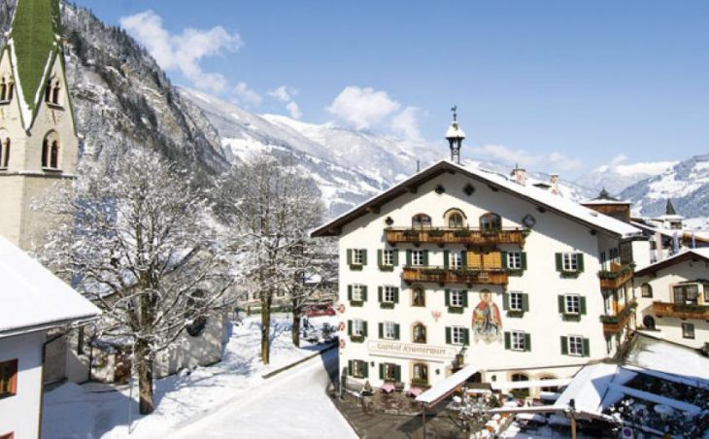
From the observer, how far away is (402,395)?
29906mm

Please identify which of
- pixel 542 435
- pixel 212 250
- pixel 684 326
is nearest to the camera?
pixel 542 435

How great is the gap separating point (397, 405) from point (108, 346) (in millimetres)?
17127

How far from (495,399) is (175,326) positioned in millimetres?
17097

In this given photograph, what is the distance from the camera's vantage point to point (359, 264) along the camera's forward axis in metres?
32.4

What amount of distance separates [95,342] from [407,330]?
1833 centimetres

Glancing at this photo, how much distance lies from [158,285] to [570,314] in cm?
2106

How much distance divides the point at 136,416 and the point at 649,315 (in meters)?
31.9

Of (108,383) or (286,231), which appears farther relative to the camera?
(286,231)

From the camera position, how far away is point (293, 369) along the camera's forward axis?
3491cm

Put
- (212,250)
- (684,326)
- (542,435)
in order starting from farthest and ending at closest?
(684,326)
(212,250)
(542,435)

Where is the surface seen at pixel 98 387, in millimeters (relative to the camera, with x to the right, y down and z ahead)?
(-14451, 9460, 28609)

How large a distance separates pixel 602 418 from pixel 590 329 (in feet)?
29.3

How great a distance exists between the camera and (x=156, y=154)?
84.8 ft

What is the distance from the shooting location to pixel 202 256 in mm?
29297

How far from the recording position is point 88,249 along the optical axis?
2205cm

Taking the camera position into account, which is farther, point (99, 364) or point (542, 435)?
point (99, 364)

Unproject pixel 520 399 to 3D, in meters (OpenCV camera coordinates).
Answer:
(8.97, 9.76, 27.45)

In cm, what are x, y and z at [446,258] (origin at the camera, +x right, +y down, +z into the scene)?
(546, 234, 3016)

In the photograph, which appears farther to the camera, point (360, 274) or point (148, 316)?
point (360, 274)

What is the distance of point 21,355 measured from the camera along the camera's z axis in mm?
15391

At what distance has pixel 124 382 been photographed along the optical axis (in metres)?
29.7

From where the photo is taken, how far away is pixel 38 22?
29.2 m
